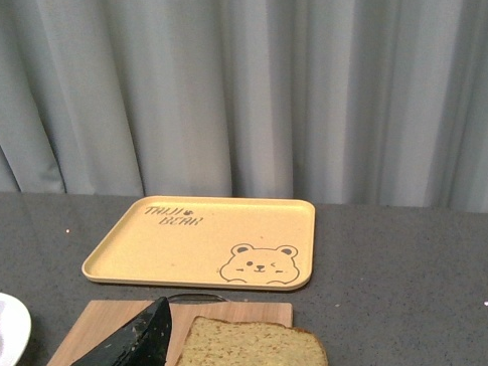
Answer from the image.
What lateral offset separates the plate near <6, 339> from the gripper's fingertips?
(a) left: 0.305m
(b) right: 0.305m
a
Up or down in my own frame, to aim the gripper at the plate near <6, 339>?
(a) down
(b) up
a
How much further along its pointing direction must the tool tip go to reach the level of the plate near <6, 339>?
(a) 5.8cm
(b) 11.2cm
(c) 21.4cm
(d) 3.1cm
c
